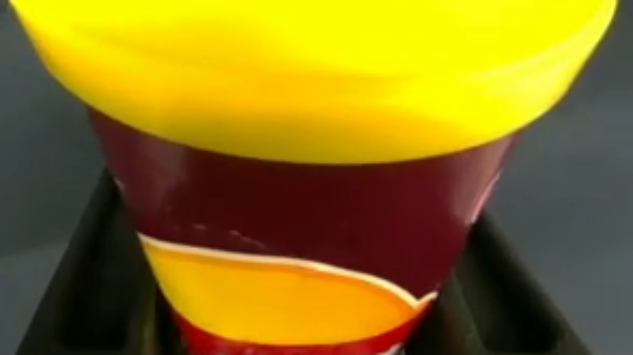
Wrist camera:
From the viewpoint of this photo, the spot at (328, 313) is 8 cm away.
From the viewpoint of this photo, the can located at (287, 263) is 7 cm away.
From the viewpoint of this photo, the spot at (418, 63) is 5 cm away.
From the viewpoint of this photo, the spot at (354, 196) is 6 cm away.
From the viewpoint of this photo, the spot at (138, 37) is 5 cm away.
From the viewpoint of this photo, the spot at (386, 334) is 8 cm away.
